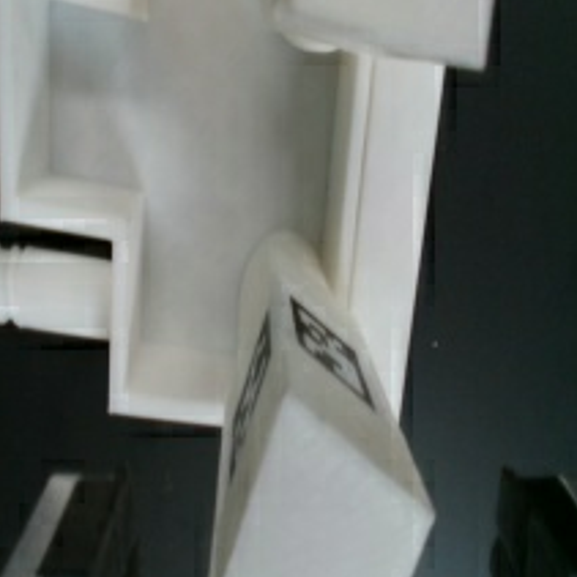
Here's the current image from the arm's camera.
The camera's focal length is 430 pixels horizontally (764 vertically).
Q1. Work out how far the surface at (x=381, y=127) is from the surface at (x=537, y=53).
A1. 2.9 in.

Q2. What's the range from the camera to the surface at (x=381, y=127)?
A2. 4.8 in.

Q3. Please verify whether the lens is less than 5 in from the surface at (x=537, y=403).
A3. No.

Q4. Could you estimate how far the surface at (x=537, y=53) is from the camera?
A4. 6.1 in.

